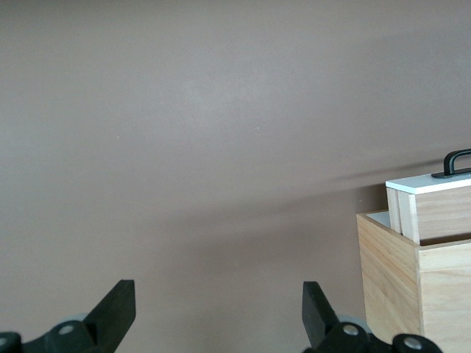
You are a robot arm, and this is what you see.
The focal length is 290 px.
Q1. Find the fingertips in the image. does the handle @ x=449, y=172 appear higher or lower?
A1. higher

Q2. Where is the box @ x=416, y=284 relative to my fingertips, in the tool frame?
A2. 25.7 cm to the right; 10.4 cm down; 22.0 cm forward

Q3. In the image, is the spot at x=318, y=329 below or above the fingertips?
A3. below

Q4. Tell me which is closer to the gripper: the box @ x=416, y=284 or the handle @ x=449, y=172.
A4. the box

